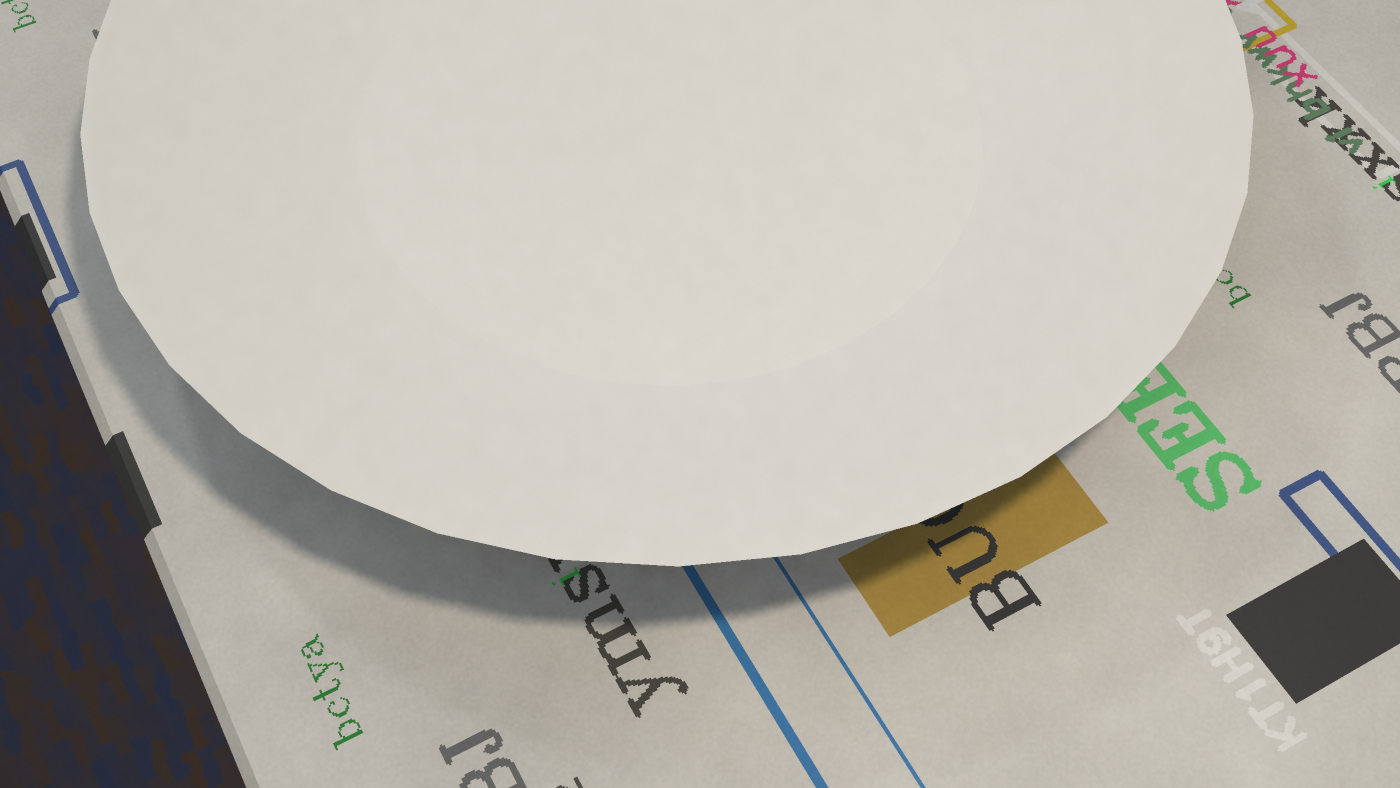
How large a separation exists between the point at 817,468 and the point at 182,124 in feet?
0.450

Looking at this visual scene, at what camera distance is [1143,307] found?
0.279 metres

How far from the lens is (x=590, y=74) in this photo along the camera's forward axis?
33.2 centimetres

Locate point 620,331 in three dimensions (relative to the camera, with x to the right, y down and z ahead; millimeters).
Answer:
(-14, -11, 298)

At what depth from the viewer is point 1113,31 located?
1.058ft

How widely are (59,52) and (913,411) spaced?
0.195 m

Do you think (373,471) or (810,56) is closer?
(373,471)

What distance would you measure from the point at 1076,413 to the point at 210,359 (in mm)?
142

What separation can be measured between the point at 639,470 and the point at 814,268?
0.194 ft

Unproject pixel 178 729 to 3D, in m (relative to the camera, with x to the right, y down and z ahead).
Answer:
(-0.390, 0.251, 1.226)

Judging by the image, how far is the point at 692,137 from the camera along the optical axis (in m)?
0.323

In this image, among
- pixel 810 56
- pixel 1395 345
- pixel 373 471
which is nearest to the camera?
pixel 373 471

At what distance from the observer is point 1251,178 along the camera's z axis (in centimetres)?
32.3

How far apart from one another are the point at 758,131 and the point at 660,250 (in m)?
0.035

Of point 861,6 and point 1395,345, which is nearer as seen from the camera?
point 1395,345

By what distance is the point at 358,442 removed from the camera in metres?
0.265

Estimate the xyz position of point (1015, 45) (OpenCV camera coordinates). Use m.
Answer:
(0.064, -0.070, 0.331)

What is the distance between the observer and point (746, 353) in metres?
0.295

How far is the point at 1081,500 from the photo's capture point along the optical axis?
0.283 metres

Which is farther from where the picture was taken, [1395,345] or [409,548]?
[1395,345]

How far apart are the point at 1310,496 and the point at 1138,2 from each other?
10.4 centimetres

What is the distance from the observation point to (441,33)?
338 millimetres

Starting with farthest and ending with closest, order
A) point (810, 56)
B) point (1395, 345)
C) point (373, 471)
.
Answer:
point (810, 56) > point (1395, 345) > point (373, 471)
